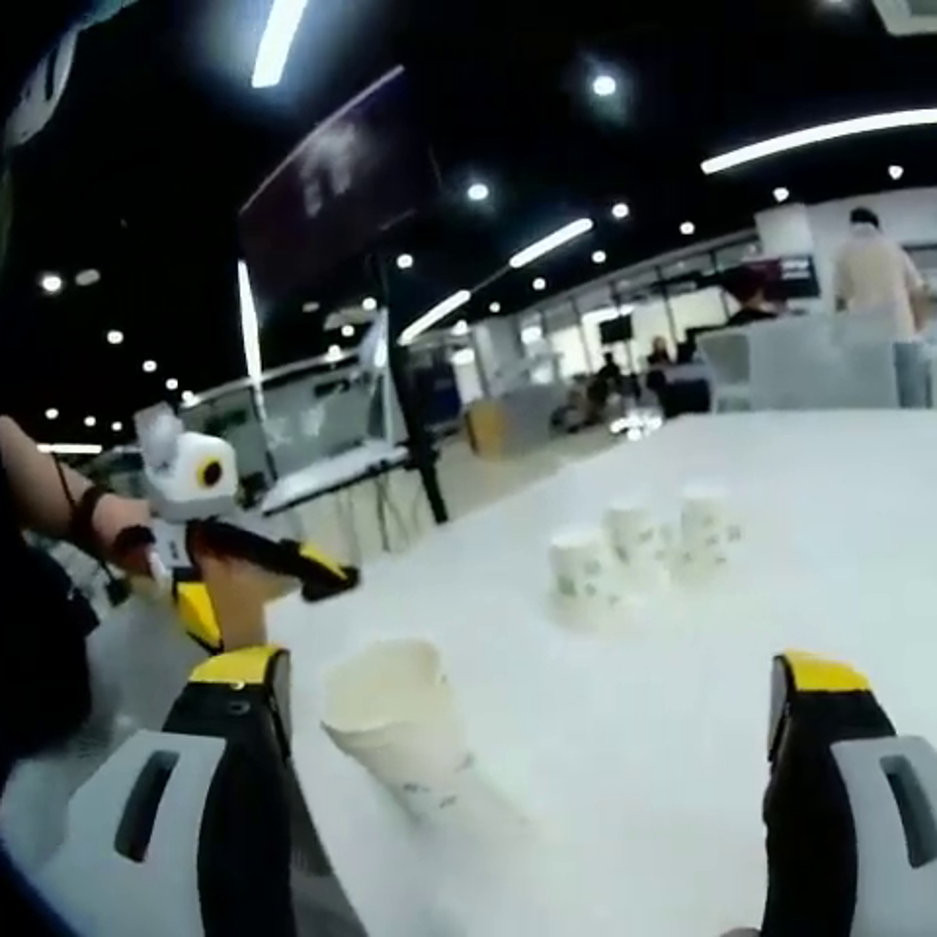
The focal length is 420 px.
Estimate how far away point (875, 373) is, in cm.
74.7
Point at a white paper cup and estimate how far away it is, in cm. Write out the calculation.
Location: (590, 594)
Endpoints: (555, 581), (621, 574)
Span in pixels = sqrt((621 - 555)**2 + (581 - 574)**2) = 66 px
Actual span ~ 5.5 cm
Distance from the camera = focal length * actual span / span in pixels = 420 * 5.5 / 66 = 35.0 cm
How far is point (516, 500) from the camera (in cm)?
78.9
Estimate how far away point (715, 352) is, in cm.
201.8
